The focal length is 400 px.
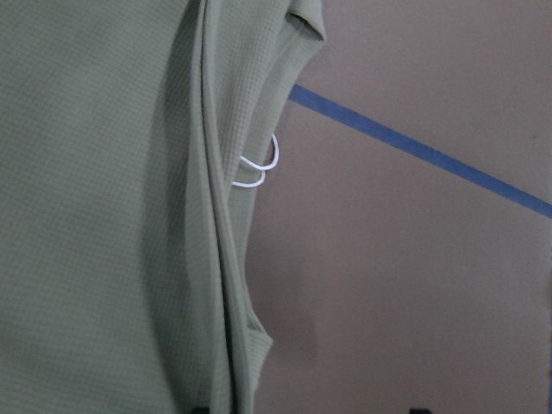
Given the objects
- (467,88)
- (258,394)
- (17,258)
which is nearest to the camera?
(17,258)

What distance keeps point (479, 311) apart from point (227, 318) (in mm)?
173

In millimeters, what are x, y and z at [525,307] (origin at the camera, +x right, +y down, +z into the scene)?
(165, 68, 265)

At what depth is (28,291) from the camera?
14.0 cm

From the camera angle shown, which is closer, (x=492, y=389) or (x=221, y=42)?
(x=221, y=42)

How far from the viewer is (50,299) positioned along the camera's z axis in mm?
142

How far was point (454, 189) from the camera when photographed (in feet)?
0.83

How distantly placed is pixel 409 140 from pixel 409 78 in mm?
41

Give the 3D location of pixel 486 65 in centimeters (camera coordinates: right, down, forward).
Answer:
(15.2, -10.1, 28.8)

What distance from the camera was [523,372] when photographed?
0.25m

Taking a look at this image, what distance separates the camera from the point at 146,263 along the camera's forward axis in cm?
16.0

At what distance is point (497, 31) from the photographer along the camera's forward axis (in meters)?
0.30

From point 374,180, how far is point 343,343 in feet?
0.30

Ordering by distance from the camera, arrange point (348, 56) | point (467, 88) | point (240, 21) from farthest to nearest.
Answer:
point (467, 88), point (348, 56), point (240, 21)

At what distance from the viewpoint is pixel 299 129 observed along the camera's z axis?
0.21 m

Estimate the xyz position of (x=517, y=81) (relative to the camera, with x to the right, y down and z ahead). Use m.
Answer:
(0.182, -0.094, 0.301)

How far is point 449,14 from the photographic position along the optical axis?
0.28 meters

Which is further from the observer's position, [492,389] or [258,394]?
[492,389]

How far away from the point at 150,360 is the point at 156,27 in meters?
0.14

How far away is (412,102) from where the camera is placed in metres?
0.25

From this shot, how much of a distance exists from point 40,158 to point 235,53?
0.326 feet

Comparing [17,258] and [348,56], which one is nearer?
[17,258]

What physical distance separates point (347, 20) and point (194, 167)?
0.14 meters
